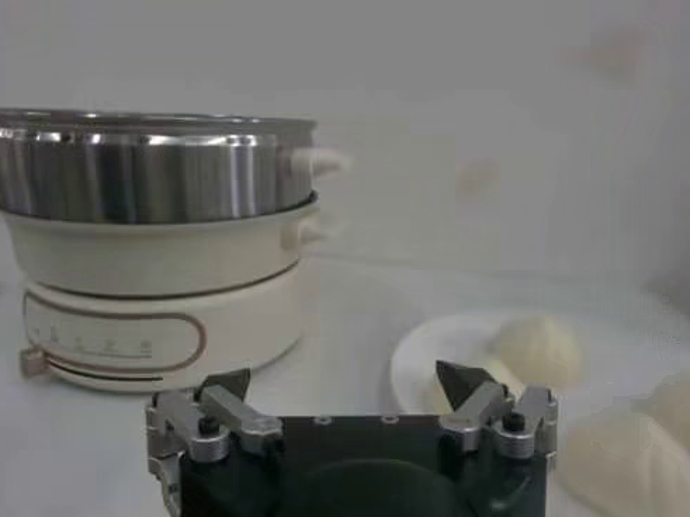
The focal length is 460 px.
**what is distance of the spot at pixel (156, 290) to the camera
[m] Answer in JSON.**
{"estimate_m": 0.339}

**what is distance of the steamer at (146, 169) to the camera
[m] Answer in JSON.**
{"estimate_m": 0.302}

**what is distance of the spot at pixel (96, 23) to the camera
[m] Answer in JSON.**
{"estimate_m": 0.747}

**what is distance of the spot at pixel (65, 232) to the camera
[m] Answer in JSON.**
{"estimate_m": 0.311}

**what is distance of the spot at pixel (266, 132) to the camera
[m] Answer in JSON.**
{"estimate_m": 0.342}

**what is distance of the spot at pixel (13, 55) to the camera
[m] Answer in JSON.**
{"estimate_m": 0.779}

